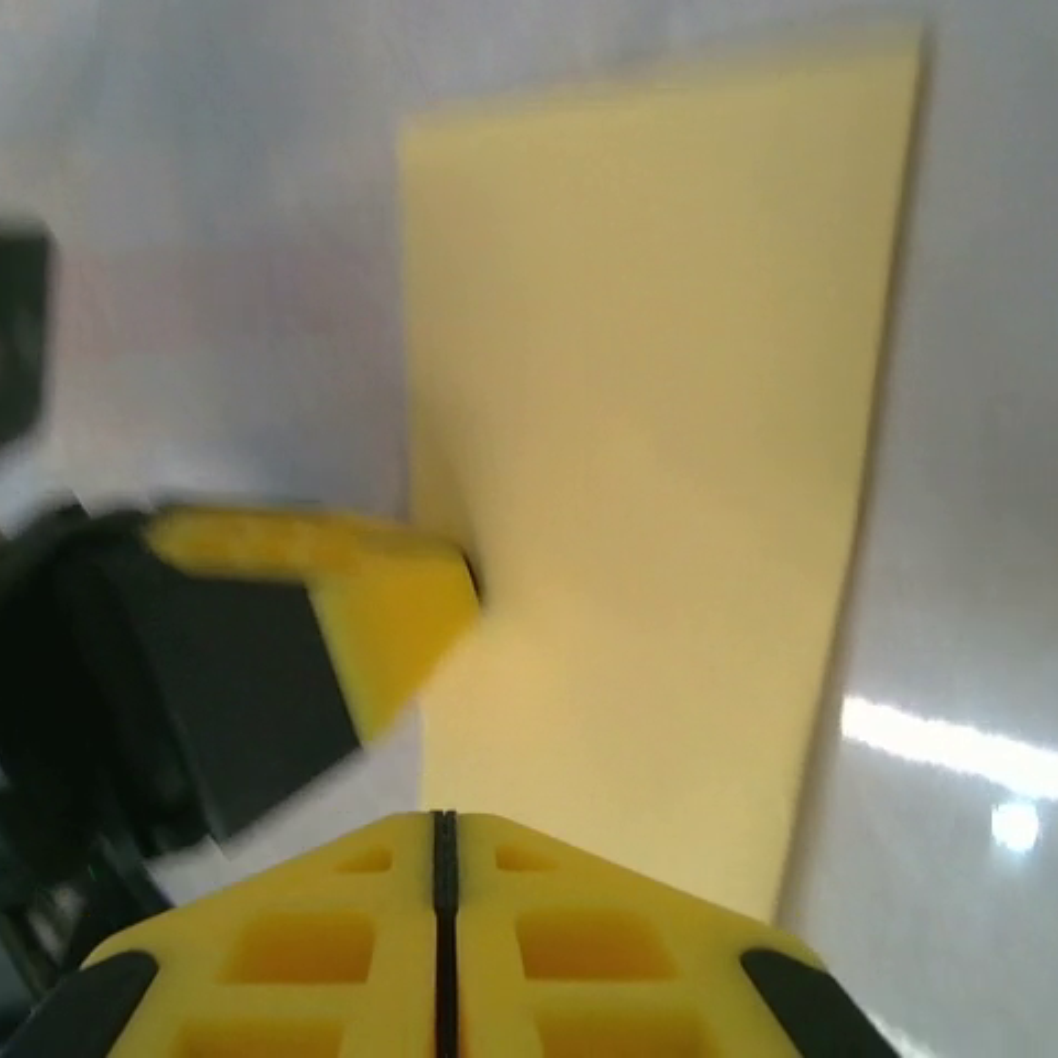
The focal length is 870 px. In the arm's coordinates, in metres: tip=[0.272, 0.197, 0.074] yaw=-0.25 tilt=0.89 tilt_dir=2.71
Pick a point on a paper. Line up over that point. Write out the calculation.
Paper: at (662, 441)
Where the gripper would land: (770, 674)
Gap right in the picture ≈ -0.022 m
Gap up in the picture ≈ 0.033 m
Picture right, in the arm's axes = (cos(yaw), sin(yaw)) = (cos(-0.25), sin(-0.25)) = (0.969, -0.247)
Picture up, in the arm's axes = (-sin(yaw), cos(yaw)) = (0.247, 0.969)
Move = gap right × picture right + gap up × picture up = -0.022 × (0.969, -0.247) + 0.033 × (0.247, 0.969) = (-0.013, 0.037) m
Target = tip + move = (0.272, 0.197) + (-0.013, 0.037) = (0.259, 0.234) m
Length of the move = √((-0.013)² + 0.037²) = 0.039 m
Lined up before moving (within 0.02 m)? 0.039 ≥ 0.02, so no
